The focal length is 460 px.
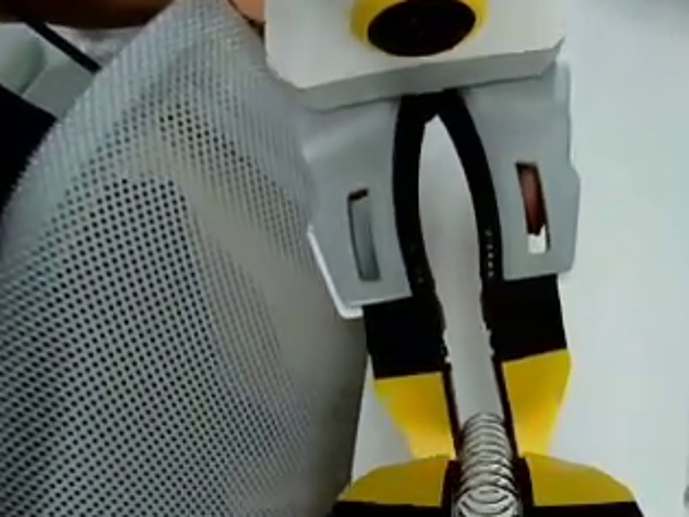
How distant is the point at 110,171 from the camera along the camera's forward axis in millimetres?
161

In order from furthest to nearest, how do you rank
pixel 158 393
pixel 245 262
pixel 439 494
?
1. pixel 245 262
2. pixel 158 393
3. pixel 439 494

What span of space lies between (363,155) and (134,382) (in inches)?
5.19

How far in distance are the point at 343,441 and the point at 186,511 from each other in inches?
4.05

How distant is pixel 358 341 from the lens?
0.266 meters

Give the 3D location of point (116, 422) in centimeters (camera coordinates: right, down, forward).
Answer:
(-9.8, 6.4, 16.5)

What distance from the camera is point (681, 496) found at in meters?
0.162

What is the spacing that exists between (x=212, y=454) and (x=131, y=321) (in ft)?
0.246

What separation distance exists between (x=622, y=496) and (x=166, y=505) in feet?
0.609

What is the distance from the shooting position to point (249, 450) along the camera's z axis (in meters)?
0.218

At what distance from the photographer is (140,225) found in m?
0.174

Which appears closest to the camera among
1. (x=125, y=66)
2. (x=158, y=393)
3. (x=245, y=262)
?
(x=125, y=66)

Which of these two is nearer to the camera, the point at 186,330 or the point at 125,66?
the point at 125,66

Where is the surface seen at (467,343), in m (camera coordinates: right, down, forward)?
(0.063, 0.045, 0.233)

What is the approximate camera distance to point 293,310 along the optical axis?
0.241 meters

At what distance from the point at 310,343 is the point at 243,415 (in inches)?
2.16

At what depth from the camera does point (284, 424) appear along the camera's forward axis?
23.4 cm

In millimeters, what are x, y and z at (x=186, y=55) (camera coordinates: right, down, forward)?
(-73, -84, 178)

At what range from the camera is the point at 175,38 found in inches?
6.78

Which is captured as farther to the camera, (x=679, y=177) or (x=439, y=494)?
(x=679, y=177)

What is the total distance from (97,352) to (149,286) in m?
0.035

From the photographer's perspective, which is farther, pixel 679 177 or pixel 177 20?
pixel 679 177

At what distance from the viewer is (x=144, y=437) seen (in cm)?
17.4
